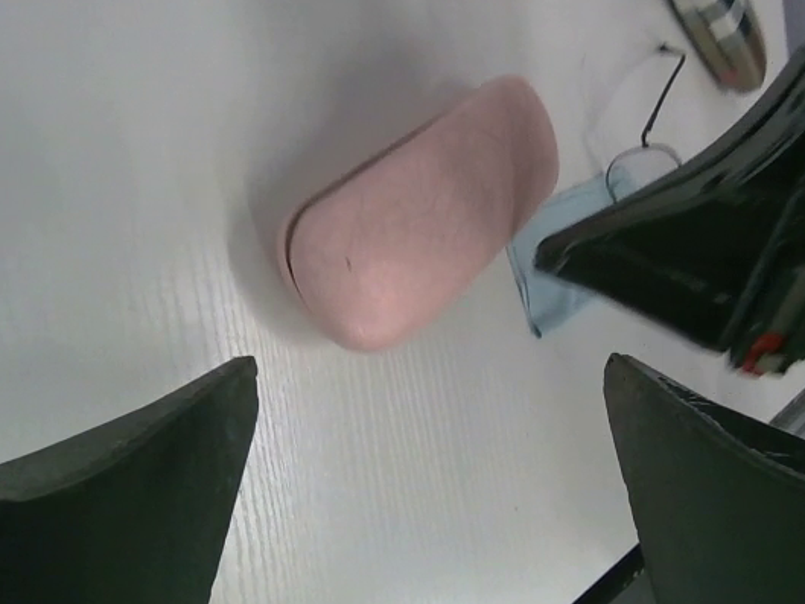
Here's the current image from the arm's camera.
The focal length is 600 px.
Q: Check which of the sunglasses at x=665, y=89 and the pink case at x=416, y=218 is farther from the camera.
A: sunglasses
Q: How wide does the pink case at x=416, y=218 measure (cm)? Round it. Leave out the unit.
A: 6
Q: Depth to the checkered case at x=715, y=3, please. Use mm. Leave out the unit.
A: 429
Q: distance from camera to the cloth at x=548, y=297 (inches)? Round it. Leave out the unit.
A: 13
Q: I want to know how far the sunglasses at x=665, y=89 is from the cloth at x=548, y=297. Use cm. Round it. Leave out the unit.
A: 22
